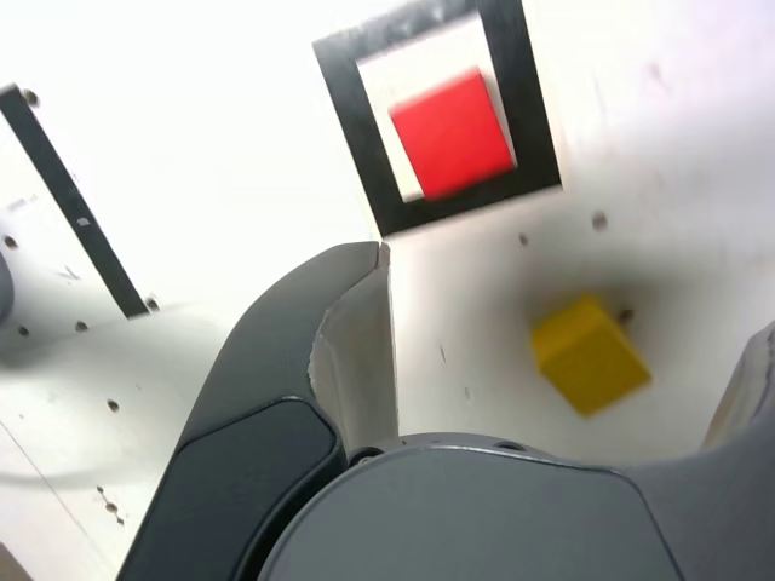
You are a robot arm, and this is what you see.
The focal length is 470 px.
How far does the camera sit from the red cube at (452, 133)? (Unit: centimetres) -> I'd estimate 19.9 centimetres.
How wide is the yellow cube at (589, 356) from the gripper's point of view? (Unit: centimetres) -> Probably around 4.3 centimetres.
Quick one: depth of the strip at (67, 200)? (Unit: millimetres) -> 290 millimetres from the camera.
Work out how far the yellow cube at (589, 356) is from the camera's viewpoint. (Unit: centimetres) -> It's roughly 23.2 centimetres from the lens.
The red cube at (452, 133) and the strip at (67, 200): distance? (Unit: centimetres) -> Roughly 24.3 centimetres.
